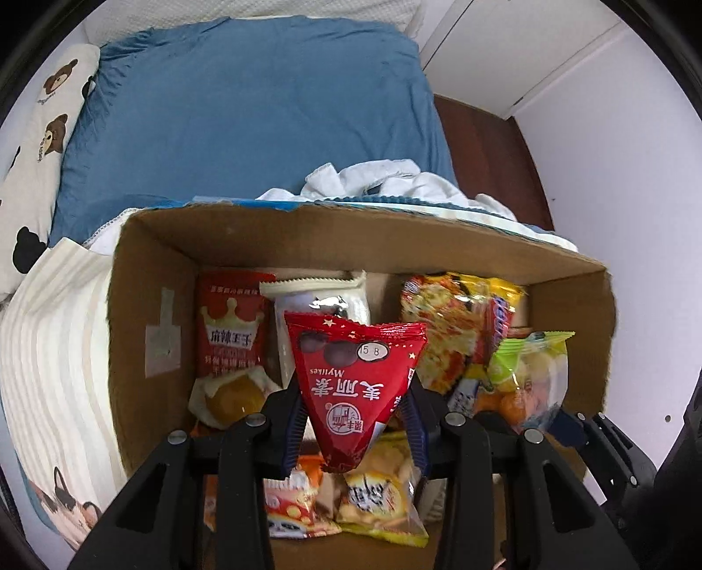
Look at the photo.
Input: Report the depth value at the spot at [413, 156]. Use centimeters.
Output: Depth: 59.1 cm.
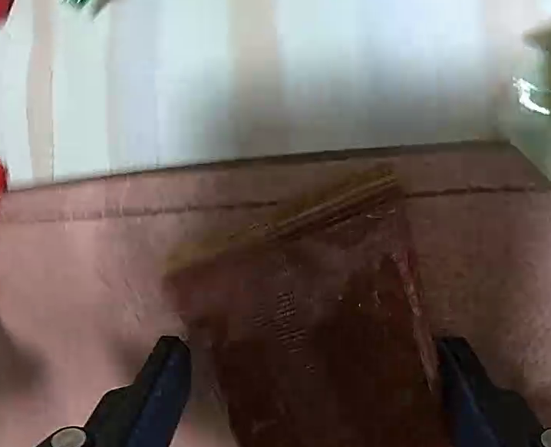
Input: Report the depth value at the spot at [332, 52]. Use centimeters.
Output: Depth: 10.4 cm.
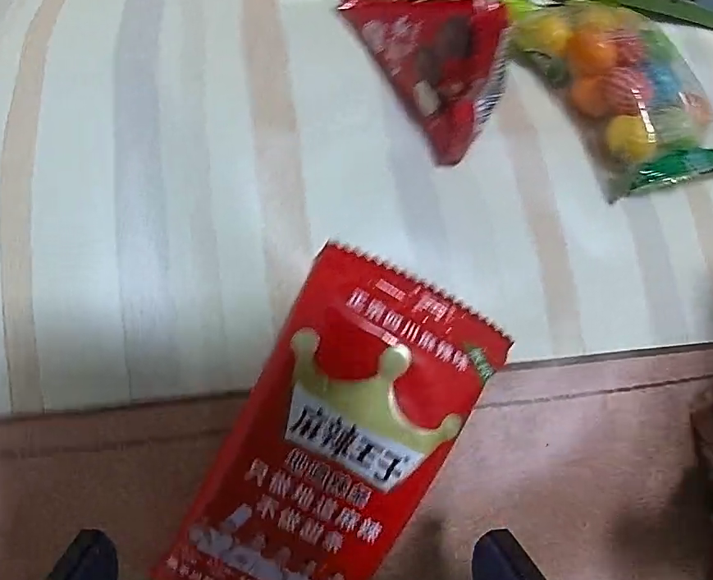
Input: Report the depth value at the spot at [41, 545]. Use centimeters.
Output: Depth: 12.3 cm.
